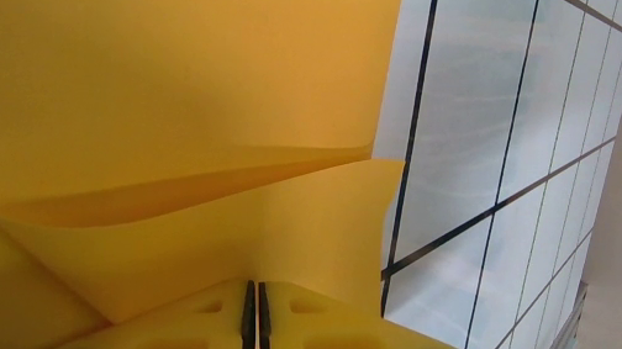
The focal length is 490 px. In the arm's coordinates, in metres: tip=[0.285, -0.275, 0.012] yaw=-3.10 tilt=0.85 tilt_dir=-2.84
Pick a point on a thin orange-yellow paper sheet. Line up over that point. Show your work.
Thin orange-yellow paper sheet: pixel (151, 11)
Where the gripper would land: (238, 292)
Gap right in the image ≈ -0.017 m
Gap up in the image ≈ 0.056 m
Image right, in the arm's axes = (cos(yaw), sin(yaw)) = (cos(-3.10), sin(-3.10)) = (-0.999, -0.042)
Image up, in the arm's axes = (-sin(yaw), cos(yaw)) = (0.042, -0.999)
Move = gap right × image right + gap up × image up = -0.017 × (-0.999, -0.042) + 0.056 × (0.042, -0.999) = (0.019, -0.055) m
Goal = tip + move = (0.285, -0.275) + (0.019, -0.055) = (0.304, -0.330) m
Length of the move = √(0.019² + (-0.055)²) = 0.058 m
Lined up to begin with (within 0.02 m)? 0.058 ≥ 0.02, so no
